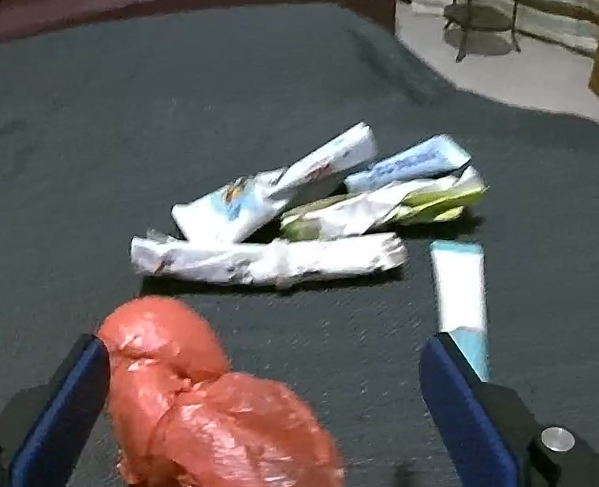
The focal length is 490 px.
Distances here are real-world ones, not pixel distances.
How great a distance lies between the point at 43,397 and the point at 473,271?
6.72 inches

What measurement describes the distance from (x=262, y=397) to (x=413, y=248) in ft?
0.370

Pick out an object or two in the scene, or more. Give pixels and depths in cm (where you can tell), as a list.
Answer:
- teal cap (472,350)
- crumpled red plastic bag (222,425): 11.9 cm

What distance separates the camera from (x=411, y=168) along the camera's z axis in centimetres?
24.0

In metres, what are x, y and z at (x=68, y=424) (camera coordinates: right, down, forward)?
(-0.045, 0.037, 0.084)

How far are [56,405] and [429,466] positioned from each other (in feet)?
0.393

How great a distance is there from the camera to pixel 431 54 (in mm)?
1674

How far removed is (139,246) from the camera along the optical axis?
18.8cm

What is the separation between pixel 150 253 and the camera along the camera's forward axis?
188 mm

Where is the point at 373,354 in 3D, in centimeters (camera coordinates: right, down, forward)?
(2.8, 4.2, 17.9)

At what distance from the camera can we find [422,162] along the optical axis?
246 millimetres

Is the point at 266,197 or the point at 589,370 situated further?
the point at 266,197

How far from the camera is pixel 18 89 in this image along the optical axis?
370mm

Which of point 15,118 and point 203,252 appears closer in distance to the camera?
point 203,252

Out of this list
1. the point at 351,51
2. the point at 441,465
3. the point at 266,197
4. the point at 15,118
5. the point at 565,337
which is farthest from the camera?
the point at 351,51

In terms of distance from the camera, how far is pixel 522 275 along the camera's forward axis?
0.202m

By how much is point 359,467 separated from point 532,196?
16.8 cm

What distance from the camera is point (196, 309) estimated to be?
7.66 inches
